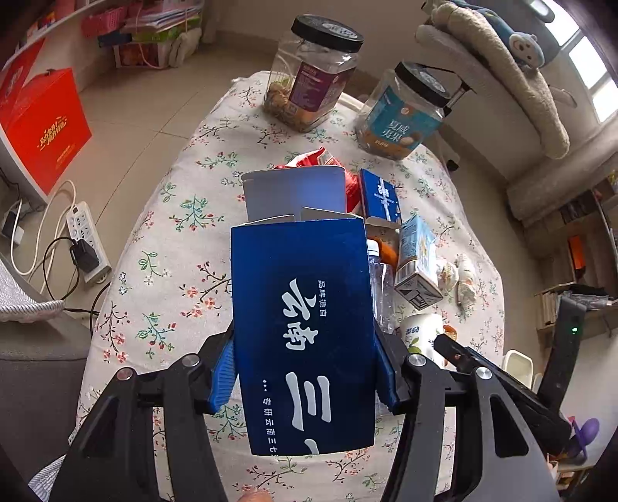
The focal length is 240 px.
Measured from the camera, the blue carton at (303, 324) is 8.9 cm away.
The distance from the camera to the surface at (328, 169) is 11.6 cm.
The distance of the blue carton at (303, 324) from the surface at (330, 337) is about 1.1 cm.
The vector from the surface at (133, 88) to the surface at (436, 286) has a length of 112.1 cm.
